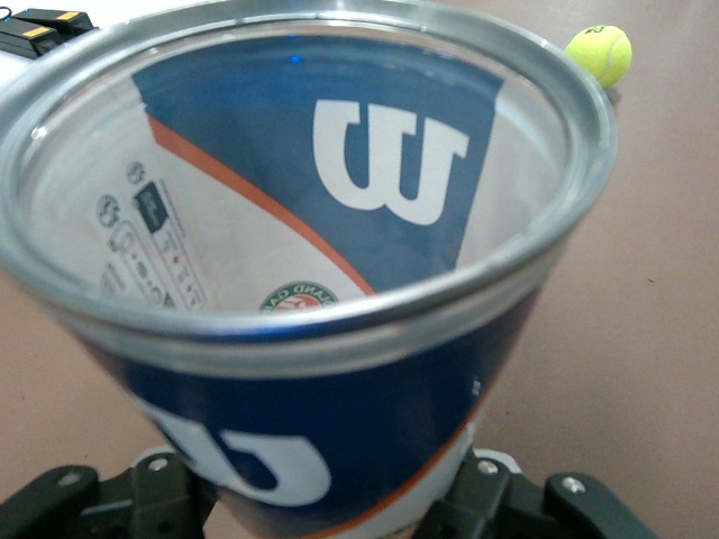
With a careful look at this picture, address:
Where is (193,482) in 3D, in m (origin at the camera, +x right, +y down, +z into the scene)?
(-0.047, 0.058, 0.121)

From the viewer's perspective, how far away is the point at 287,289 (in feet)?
0.603

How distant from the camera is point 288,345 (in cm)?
6.0

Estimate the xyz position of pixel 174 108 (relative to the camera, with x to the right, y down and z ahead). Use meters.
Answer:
(-0.057, -0.051, 0.132)

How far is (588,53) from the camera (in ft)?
1.515

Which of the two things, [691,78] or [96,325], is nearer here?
[96,325]

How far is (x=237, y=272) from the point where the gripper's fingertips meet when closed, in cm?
7.4

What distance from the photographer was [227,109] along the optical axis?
14.1cm

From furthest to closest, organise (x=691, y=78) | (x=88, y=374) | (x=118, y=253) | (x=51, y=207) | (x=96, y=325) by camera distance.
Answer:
(x=691, y=78)
(x=88, y=374)
(x=118, y=253)
(x=51, y=207)
(x=96, y=325)

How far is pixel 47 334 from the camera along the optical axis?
0.285 meters

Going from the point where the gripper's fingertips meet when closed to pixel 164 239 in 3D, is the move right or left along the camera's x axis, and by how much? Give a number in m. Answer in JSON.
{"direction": "left", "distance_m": 0.054}

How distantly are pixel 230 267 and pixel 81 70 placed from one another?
0.260 ft

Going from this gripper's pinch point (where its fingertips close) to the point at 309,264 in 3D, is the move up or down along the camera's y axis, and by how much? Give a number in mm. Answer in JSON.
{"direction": "up", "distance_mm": 66}

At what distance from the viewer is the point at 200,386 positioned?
0.067 meters

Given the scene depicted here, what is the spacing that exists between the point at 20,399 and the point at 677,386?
1.257 ft

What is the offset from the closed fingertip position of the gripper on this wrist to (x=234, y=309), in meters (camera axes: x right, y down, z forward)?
(-0.042, -0.048, 0.013)

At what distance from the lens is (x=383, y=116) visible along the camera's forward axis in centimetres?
14.2

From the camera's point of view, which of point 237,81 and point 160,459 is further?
point 237,81

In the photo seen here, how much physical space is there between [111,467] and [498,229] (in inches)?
9.00

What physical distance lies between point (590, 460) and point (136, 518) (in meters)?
0.216

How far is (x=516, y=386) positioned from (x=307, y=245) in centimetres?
15.6

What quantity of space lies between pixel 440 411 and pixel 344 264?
0.338 ft

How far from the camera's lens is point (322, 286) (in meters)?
0.185

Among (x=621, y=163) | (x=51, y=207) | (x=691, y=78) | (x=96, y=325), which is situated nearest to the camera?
(x=96, y=325)

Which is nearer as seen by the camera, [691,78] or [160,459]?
[160,459]

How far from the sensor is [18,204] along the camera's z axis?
91 millimetres

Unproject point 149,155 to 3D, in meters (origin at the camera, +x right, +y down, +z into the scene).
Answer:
(-0.064, -0.036, 0.131)
